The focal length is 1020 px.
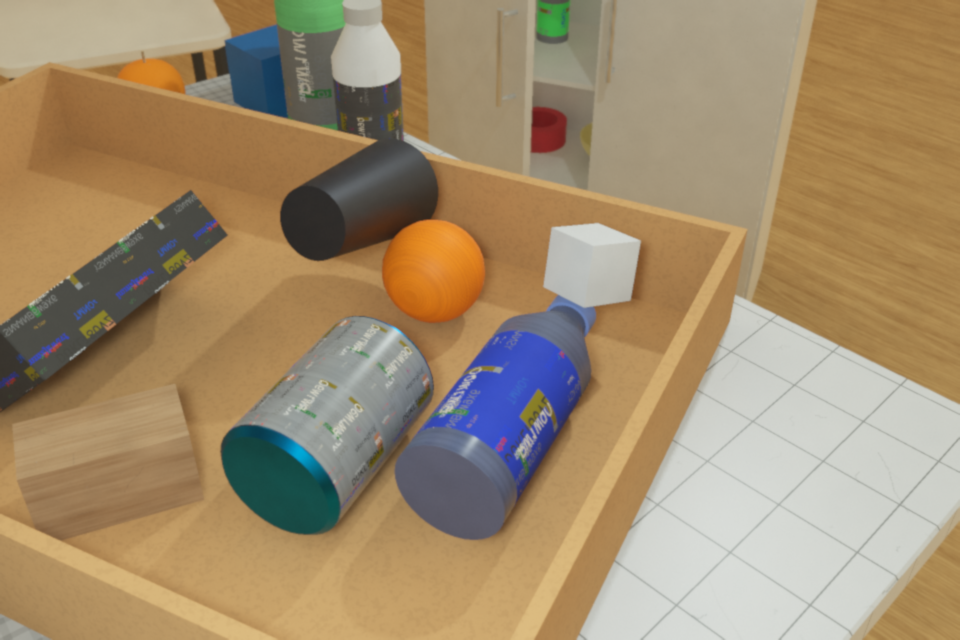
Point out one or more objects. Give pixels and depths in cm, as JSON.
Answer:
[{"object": "can", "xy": [327, 425], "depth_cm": 52.0}, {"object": "block", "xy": [106, 463], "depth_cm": 53.0}]

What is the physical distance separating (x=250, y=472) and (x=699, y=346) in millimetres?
270

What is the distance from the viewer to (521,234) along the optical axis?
736 mm

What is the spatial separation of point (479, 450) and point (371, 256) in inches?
11.24

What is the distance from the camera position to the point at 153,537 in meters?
0.550

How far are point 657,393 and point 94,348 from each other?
37.7cm

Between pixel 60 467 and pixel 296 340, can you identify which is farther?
pixel 296 340

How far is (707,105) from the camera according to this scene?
67.34 inches

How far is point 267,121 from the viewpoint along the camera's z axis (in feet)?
2.575

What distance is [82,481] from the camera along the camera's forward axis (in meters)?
0.531

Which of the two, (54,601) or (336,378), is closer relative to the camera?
(54,601)

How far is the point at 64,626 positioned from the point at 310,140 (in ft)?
1.347

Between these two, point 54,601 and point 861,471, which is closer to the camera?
point 54,601

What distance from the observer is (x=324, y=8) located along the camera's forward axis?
0.850 meters

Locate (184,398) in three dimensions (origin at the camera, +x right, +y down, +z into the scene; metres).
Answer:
(-0.184, 0.049, 0.638)

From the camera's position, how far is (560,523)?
0.558 metres

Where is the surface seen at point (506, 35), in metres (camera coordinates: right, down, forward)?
(0.042, -0.450, 1.617)

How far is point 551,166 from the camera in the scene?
2.035 meters
